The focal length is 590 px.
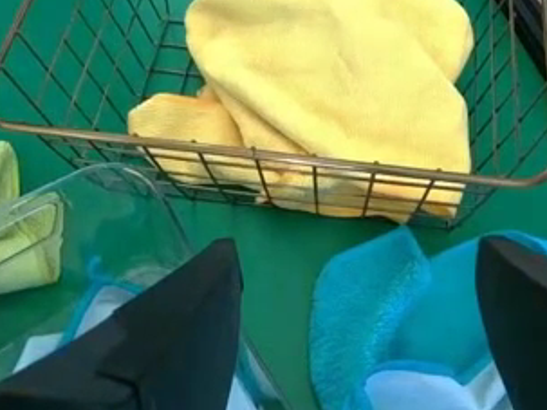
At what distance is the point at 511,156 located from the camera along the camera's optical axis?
40.6cm

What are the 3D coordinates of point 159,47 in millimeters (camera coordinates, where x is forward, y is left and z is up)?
(465, 90, 125)

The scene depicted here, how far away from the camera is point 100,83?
0.45 metres

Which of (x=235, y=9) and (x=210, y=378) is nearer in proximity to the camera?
(x=210, y=378)

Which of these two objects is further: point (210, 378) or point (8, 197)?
point (8, 197)

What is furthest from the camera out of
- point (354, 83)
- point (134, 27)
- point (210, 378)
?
point (134, 27)

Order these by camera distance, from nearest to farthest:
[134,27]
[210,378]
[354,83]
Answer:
[210,378]
[354,83]
[134,27]

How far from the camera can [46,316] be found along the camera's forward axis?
37.2 cm

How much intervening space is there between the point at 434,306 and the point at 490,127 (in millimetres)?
148

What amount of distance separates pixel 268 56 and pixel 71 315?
8.15 inches

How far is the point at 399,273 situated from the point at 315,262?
0.06 m

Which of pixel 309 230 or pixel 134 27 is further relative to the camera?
pixel 134 27

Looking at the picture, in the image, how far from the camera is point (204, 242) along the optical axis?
15.36 inches

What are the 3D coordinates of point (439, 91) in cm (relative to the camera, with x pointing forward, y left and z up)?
(35.3, -10.2, 7.0)

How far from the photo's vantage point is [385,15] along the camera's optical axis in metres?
0.37

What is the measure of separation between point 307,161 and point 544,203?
198mm

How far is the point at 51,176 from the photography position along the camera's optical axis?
41.6cm

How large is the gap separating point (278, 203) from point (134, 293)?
10.7 centimetres

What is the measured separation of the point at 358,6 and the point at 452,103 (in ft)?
0.28

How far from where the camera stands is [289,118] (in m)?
0.36

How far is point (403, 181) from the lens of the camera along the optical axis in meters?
0.30

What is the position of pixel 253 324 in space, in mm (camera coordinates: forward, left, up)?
(365, 12, -72)

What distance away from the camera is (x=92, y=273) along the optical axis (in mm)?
383
